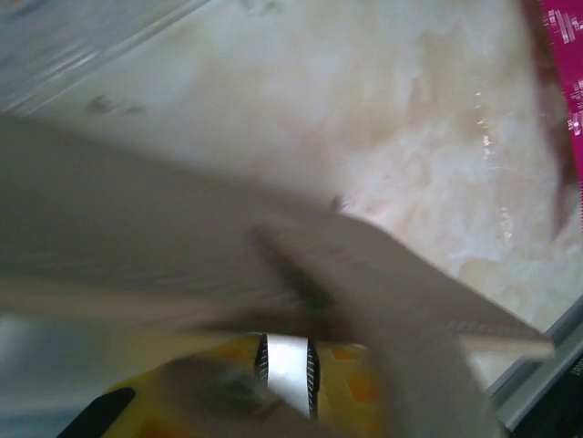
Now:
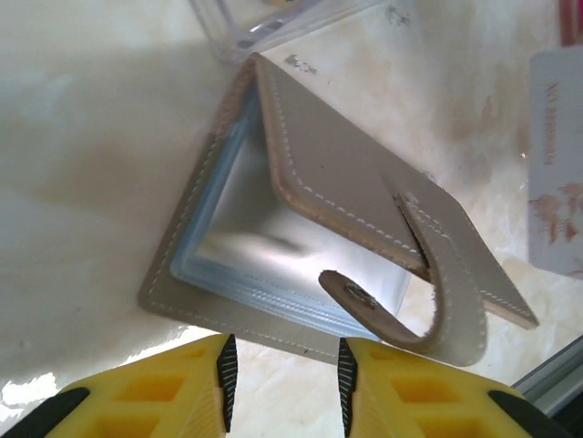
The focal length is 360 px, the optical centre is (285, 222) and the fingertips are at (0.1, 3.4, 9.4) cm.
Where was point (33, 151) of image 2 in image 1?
out of view
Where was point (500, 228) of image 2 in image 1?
[451, 231]
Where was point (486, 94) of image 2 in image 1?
[412, 76]
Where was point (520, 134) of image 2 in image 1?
[466, 114]
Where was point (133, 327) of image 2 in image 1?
out of view
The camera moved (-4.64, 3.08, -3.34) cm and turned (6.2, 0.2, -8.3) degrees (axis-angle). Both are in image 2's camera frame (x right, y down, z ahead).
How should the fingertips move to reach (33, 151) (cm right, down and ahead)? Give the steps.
Same point in image 1: out of view, so can't triangulate
Depth by eye ~ 9.4 cm
Right of the camera = (x - centre x) * depth / focal length = (33 - 285) * 9.4 / 360 = -6.6 cm
Down from the camera = (y - centre y) * depth / focal length = (151 - 222) * 9.4 / 360 = -1.9 cm
Offset = (right, down, depth) - fingertips = (-6.6, -1.9, 9.4) - (0.1, 3.4, 9.4) = (-6.7, -5.3, 0.0) cm
Would closing now pinch that exact spot? no
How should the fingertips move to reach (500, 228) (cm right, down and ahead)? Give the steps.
Same point in image 1: (451, 231)
Lens distortion: small
With the camera's turn undone = (451, 231) rotated by (-6.2, -0.2, 8.3) degrees = (446, 294)
Parallax in y = 294 - 228 = 66 px
Pixels from centre = 294 - 222 = 72 px
Depth = (focal length * move down - pixels from centre * move ahead) / parallax = (360 * 3.08 - 72 * (-3.34)) / 66 = (1108.8 - (-240.48)) / 66 = 1349.28 / 66 = 20.4 cm
Right of the camera ~ 12.3 cm
Down from the camera ~ 0.4 cm
Offset = (right, down, depth) - fingertips = (12.3, 0.4, 20.4) - (0.1, 3.4, 9.4) = (12.2, -3.0, 11.0) cm
Would closing now pinch that exact spot? no
